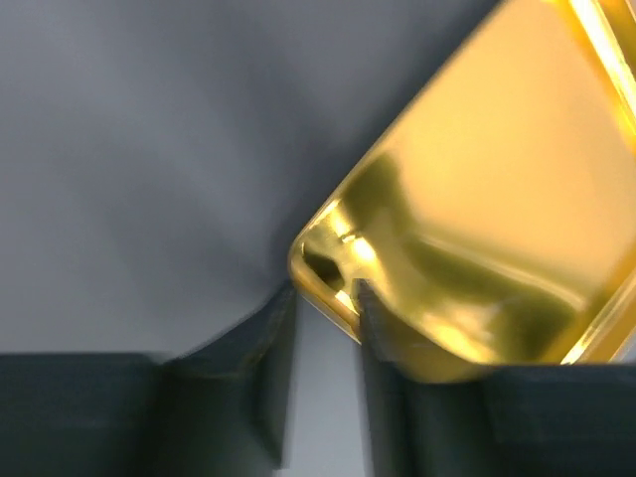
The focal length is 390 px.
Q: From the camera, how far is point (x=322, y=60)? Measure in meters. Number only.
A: 0.138
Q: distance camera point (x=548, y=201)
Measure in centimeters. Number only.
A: 18.2
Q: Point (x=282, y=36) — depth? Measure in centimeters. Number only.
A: 13.2
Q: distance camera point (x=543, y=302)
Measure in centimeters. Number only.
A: 19.4
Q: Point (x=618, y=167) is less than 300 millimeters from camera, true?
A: Yes.
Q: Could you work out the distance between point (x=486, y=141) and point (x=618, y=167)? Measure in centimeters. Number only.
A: 7.9
